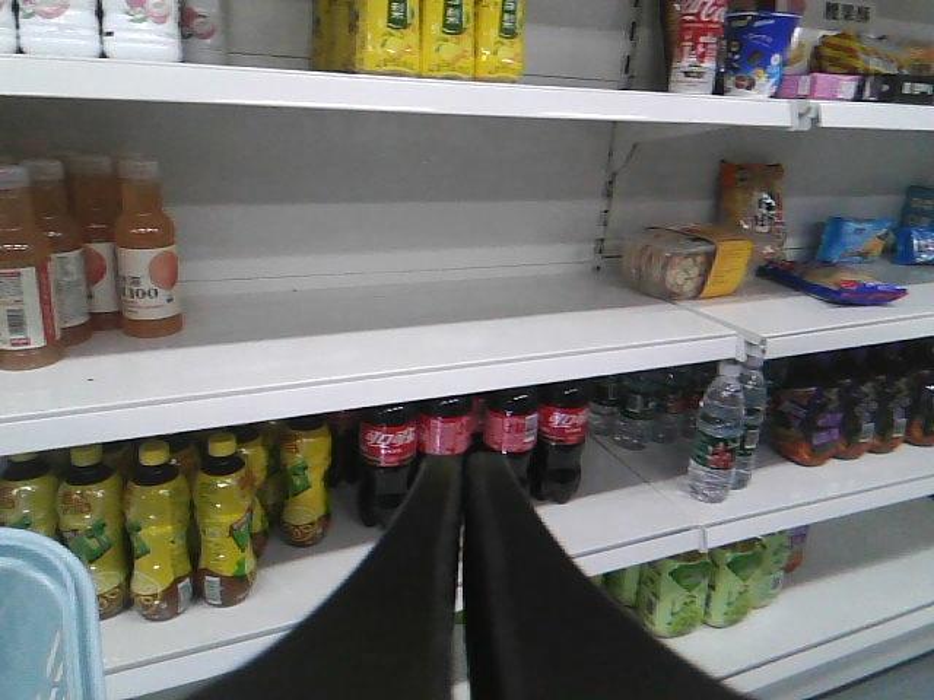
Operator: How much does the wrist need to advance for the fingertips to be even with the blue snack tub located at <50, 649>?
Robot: About 16.3 cm, forward only.
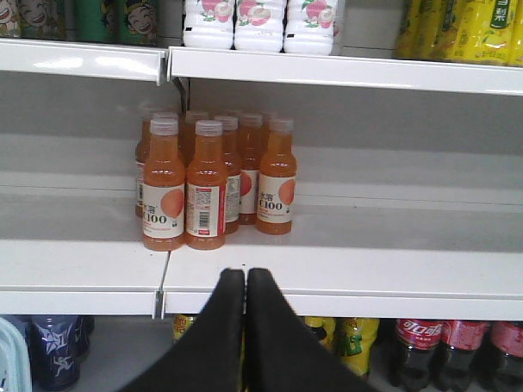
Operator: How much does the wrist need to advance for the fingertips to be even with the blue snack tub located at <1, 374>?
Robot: About 17.2 cm, forward only.
